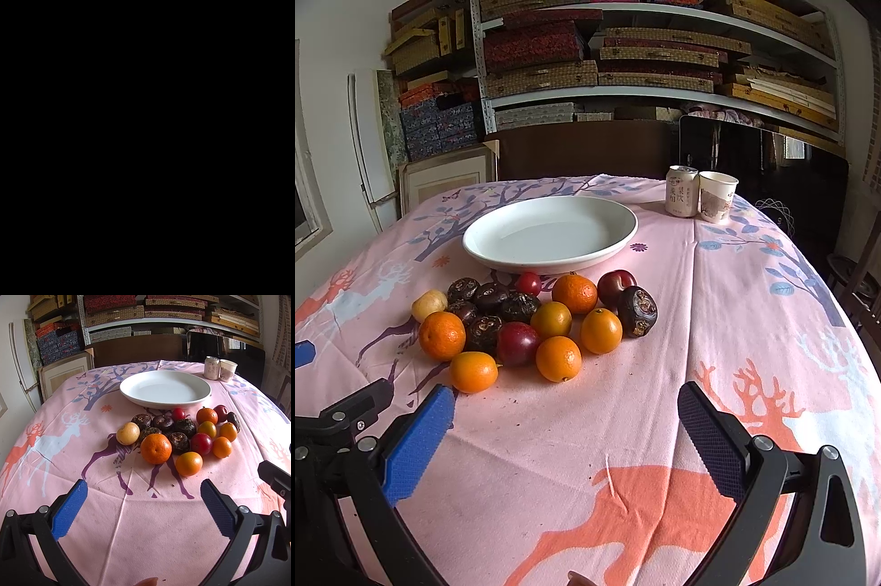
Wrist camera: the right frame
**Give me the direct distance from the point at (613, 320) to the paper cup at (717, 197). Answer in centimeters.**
Approximately 34.1 centimeters

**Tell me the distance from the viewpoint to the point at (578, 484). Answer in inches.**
Approximately 5.7 inches

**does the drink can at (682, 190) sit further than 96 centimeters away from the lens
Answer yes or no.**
No

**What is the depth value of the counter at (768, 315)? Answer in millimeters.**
Approximately 260 millimeters

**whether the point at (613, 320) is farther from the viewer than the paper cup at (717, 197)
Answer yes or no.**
No

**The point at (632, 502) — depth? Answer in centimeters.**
Approximately 13.3 centimeters

